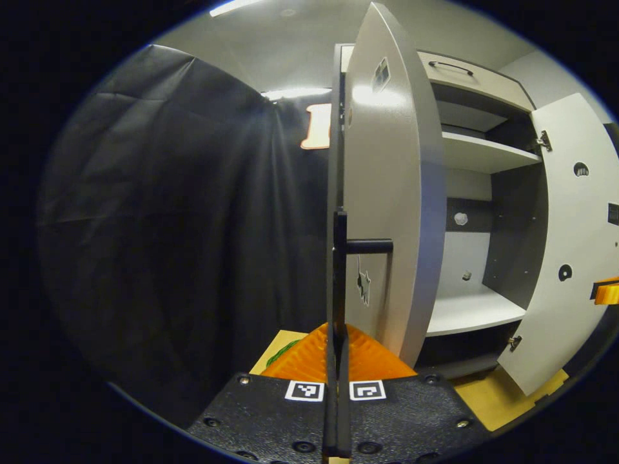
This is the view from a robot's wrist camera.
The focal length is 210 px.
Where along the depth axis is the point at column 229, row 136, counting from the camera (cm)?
~28.6 cm
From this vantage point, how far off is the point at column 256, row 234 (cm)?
~33.9 cm
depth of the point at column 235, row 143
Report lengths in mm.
~297 mm
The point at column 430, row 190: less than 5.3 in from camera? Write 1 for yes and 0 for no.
1
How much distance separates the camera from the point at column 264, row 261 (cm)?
~34.7 cm
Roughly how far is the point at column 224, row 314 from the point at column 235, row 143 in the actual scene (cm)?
~32.2 cm
